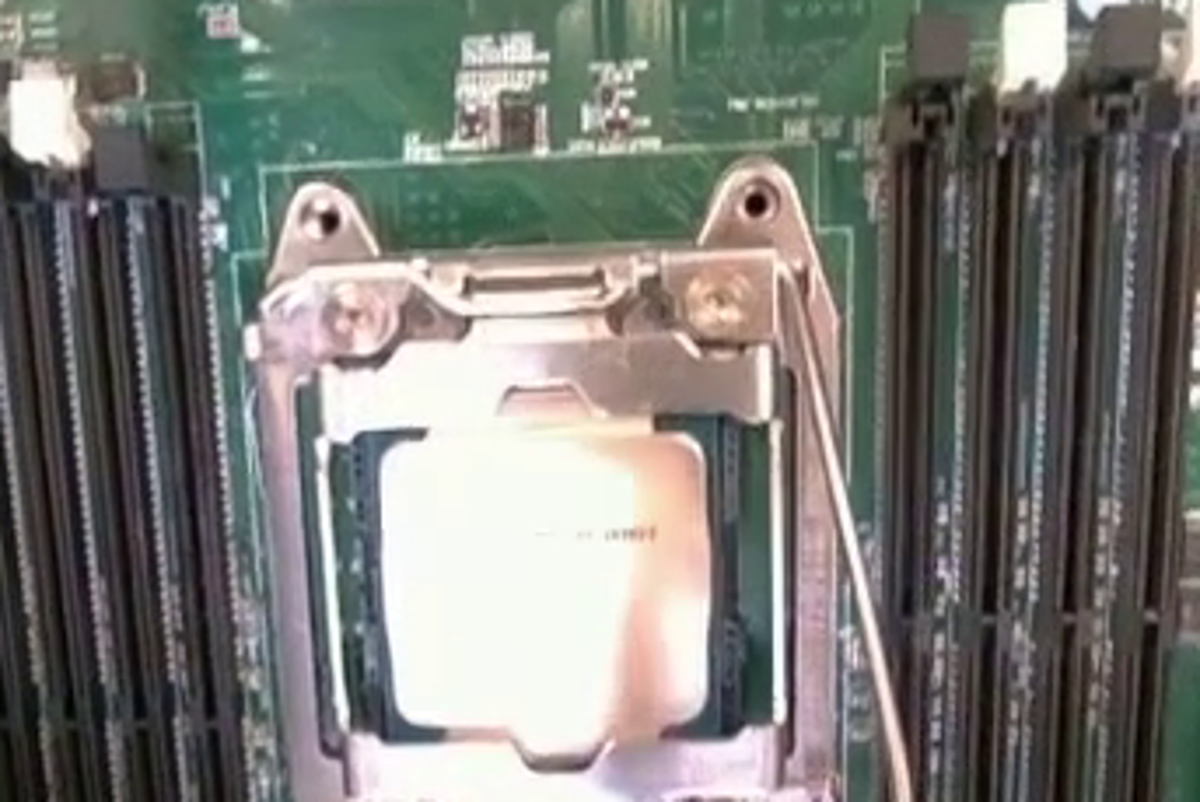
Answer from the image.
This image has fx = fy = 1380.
<question>To grasp the cpu, what opening width is needed? (Unit: cm) Round it. Use a full sentence.</question>
<answer>In reality, the cpu is 4 cm wide.</answer>
<question>What's the z-distance of the metal-framed socket from the camera? (Unit: cm) Round it. Use a full sentence.</question>
<answer>The z-distance from the camera to the metal-framed socket is 18 cm.</answer>
<question>How far off is the cpu from whoever took this picture? (Unit: cm) Round it. Use a full sentence.</question>
<answer>The range from the camera to the cpu is 18 cm.</answer>
